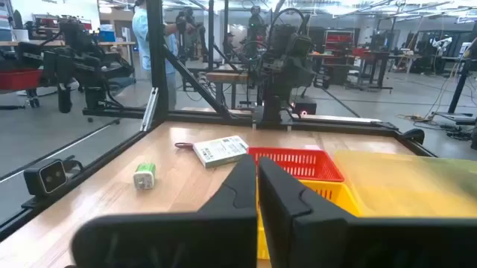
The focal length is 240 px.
- Is the gripper currently to the right of the yellow basket at (333, 190), so that it must move left? (yes/no)
- No
- What's the along-axis gap between the gripper tips and the yellow basket at (333, 190)? Reply in plain English.
- 21.3cm along the approach axis.
